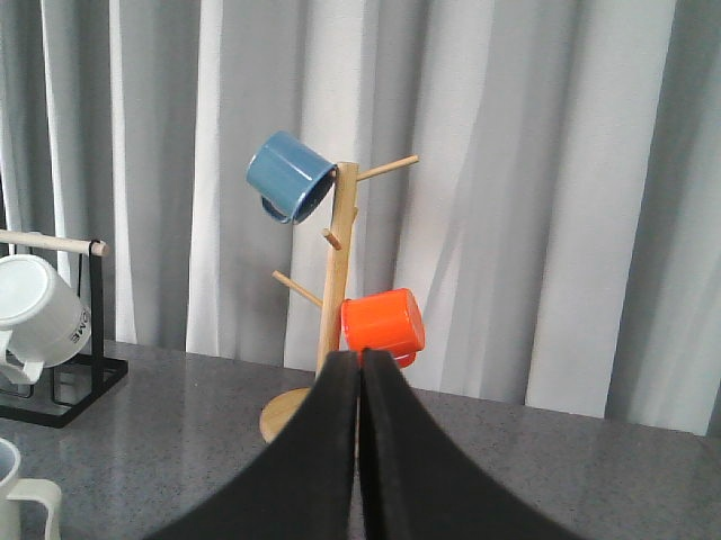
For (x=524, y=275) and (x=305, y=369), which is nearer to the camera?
(x=524, y=275)

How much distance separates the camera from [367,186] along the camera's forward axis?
0.673 metres

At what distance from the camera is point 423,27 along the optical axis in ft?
2.087

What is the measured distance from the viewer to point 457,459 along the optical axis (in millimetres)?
74

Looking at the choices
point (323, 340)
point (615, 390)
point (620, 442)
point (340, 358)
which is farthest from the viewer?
point (615, 390)

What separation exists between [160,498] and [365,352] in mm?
447

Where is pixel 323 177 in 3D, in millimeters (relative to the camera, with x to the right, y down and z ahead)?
(-31, -76, 527)

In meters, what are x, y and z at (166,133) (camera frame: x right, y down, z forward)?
(-0.247, -0.160, 0.723)

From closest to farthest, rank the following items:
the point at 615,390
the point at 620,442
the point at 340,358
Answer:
1. the point at 340,358
2. the point at 620,442
3. the point at 615,390

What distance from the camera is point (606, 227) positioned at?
62.4cm

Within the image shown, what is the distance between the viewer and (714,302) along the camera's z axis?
2.058ft

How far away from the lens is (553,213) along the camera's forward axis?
0.647 meters

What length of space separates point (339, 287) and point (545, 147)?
294 millimetres

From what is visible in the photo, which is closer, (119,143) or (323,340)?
(323,340)

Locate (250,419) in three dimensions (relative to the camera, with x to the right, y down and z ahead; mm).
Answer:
(-117, 178, 612)

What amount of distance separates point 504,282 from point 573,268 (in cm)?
8.1

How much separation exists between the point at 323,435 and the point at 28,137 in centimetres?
81.3

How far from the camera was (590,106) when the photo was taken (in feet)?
1.987

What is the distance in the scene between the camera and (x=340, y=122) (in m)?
0.658

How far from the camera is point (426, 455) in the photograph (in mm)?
74

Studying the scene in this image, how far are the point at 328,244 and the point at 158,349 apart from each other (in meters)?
0.275

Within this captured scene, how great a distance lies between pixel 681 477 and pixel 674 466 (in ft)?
0.068

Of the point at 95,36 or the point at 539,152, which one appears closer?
the point at 539,152
